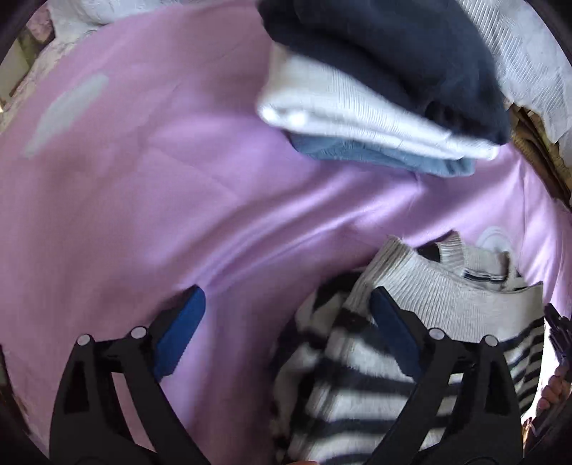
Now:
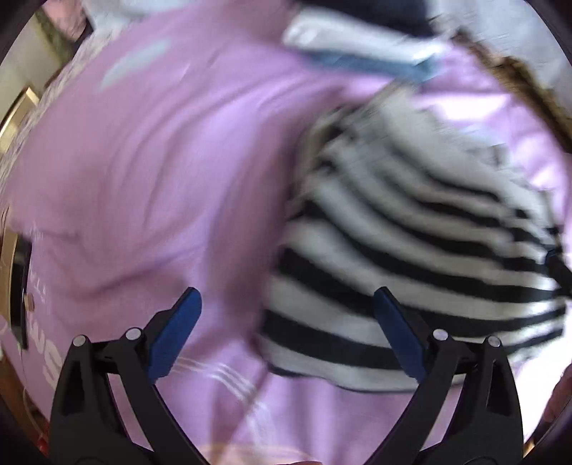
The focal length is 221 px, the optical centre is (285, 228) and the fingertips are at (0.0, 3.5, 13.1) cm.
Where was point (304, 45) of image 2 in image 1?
[291, 126]
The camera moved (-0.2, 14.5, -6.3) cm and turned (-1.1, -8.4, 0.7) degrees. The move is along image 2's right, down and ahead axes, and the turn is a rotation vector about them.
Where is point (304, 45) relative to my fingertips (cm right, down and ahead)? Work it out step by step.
Same point in image 1: (291, 126)
Lens distortion: too large to triangulate
Estimated depth ≈ 17.9 cm
Right of the camera ≈ 2.1 cm
Down from the camera ≈ -20.1 cm
From the fingertips = (right, down, depth) - fingertips = (2.1, -20.1, 17.9) - (0.0, 3.5, 13.1) = (2.1, -23.6, 4.8) cm
Between the fingers? no
